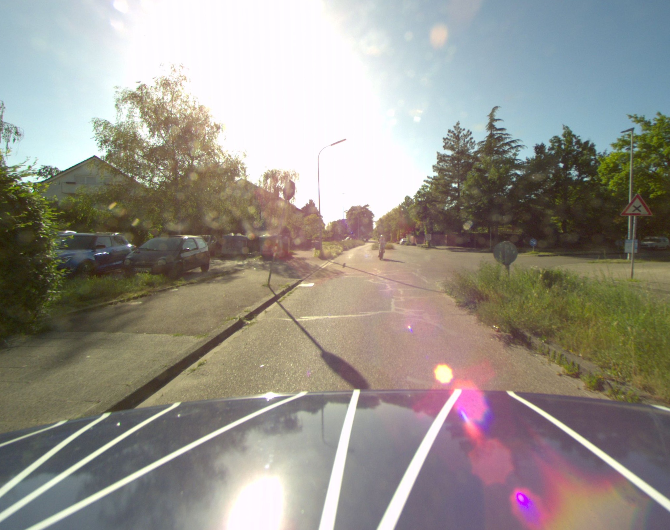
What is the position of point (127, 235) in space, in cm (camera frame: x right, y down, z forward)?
(-1556, -230, 2380)

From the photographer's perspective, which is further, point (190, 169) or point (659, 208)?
point (659, 208)

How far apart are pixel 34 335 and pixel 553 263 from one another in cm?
2353

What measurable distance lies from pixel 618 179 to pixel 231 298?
26538 millimetres

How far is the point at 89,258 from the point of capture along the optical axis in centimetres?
985

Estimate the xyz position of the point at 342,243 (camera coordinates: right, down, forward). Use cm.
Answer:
(113, -287, 3851)

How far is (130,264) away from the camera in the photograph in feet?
31.5

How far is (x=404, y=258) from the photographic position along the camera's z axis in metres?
23.4

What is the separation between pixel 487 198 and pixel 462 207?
819 cm

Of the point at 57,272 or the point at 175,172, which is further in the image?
the point at 175,172

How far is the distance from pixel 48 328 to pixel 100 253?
623 centimetres

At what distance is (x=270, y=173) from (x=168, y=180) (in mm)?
7337

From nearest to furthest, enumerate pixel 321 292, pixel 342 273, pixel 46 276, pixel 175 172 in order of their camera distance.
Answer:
pixel 46 276 < pixel 321 292 < pixel 342 273 < pixel 175 172

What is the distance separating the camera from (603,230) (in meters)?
35.9

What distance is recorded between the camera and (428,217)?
4079 centimetres

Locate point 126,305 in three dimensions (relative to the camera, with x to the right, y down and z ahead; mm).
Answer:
(-4566, 867, 7093)

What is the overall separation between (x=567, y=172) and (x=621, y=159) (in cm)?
1881

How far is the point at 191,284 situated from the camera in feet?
32.1

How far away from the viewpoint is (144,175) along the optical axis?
22039mm

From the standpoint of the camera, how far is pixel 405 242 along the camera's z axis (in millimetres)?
63850

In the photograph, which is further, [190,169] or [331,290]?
[190,169]

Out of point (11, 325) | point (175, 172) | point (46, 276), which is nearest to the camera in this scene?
point (11, 325)

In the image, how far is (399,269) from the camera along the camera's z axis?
1549 cm
